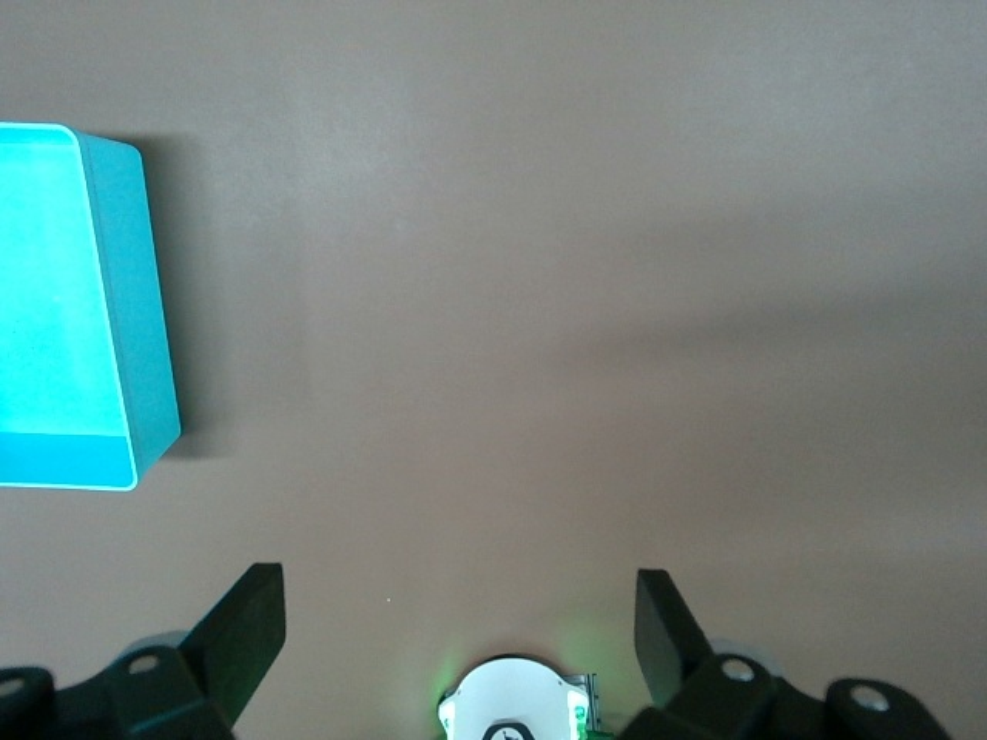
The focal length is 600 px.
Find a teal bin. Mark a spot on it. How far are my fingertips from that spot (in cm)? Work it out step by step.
Where the fingertips would meet: at (460, 602), depth ≈ 16.4 cm
Teal bin: at (87, 384), depth ≈ 63.7 cm
Ahead = object depth - fingertip depth = 63.7 - 16.4 = 47.3 cm
Right of the fingertips ≈ -43.2 cm
Down from the fingertips ≈ -5.4 cm
Straight-line distance = sqrt(ahead^2 + right^2 + down^2) = sqrt(47.3^2 + (-43.2)^2 + (-5.4)^2) = 64.3 cm
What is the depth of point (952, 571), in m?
0.687
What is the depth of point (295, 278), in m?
0.599
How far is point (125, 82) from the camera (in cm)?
54.8
